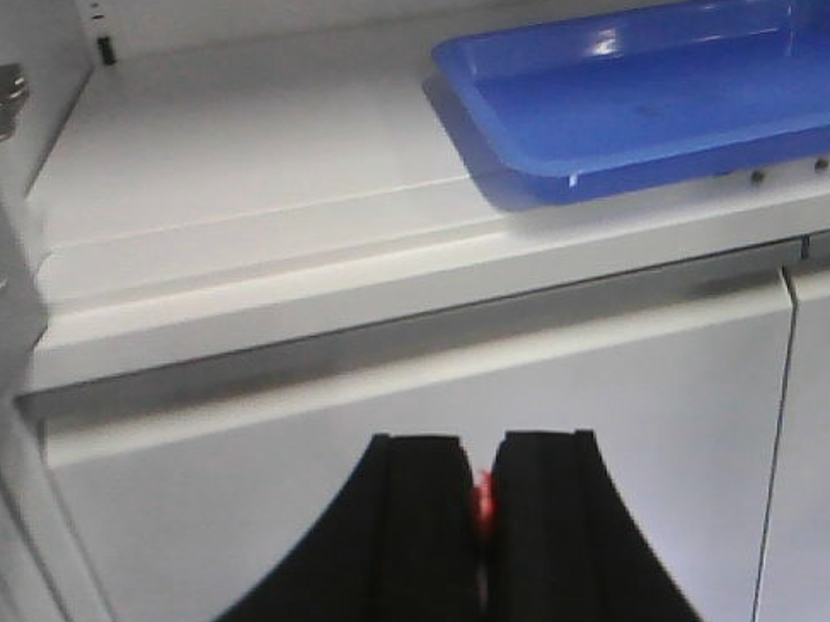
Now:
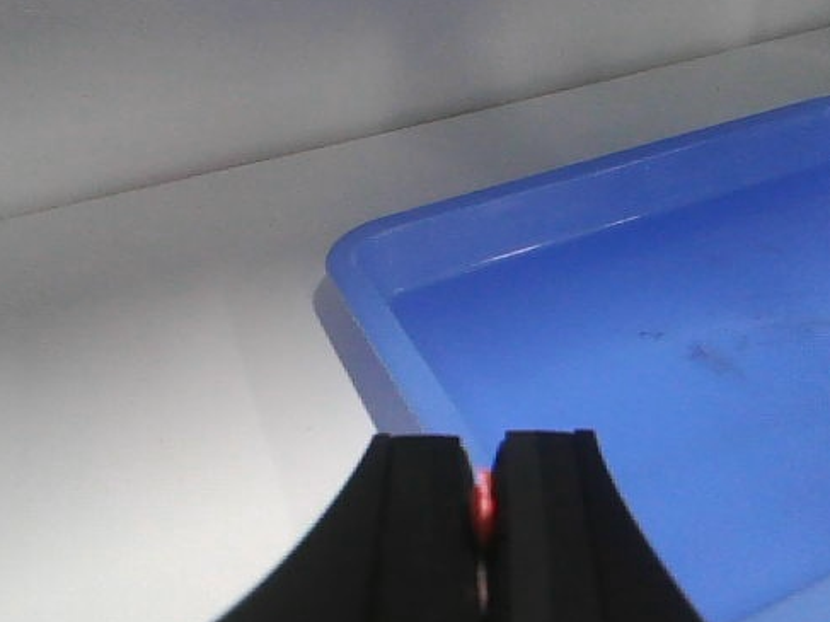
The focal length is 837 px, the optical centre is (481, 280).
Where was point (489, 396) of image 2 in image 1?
[519, 123]
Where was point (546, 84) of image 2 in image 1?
out of view
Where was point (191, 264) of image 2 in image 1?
[351, 70]
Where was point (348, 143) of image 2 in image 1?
[460, 16]
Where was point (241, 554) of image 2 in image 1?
[374, 173]
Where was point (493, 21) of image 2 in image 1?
out of view
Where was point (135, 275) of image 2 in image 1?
[317, 73]
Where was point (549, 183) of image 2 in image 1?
[582, 23]
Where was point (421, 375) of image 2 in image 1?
[478, 94]
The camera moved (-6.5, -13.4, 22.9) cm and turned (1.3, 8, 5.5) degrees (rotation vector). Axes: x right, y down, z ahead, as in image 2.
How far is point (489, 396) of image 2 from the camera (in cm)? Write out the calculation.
In image 1: (519, 123)
Lens distortion: small
Corrected for the turn = (519, 123) rotated by (-1.3, -8, -5.5) degrees = (388, 145)
Parallax in y = 145 - 396 = -251 px
Pixels from centre = 145 - 280 = -135 px
Depth = (focal length × move down - pixels from centre × move ahead) / parallax = (837 × (-13.4) - (-135) × 22.9) / (-251) = (-11215.8 - (-3091.5)) / (-251) = -8124.3 / (-251) = 32.4 cm
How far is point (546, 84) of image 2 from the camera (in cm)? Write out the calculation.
In image 1: out of view, so can't triangulate
Estimated depth ≈ 61.9 cm
